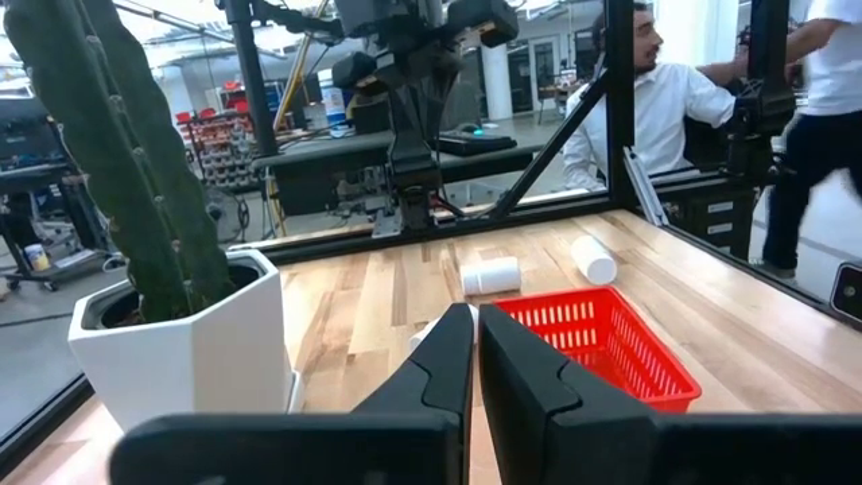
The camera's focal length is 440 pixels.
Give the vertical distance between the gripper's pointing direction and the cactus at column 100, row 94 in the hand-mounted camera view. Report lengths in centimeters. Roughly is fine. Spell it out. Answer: five centimetres up
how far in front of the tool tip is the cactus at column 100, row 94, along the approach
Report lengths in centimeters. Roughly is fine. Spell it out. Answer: seventeen centimetres
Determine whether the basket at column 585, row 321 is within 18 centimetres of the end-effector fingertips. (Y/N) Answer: N
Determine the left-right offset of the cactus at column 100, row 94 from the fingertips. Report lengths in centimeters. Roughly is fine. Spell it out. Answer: twenty-one centimetres left
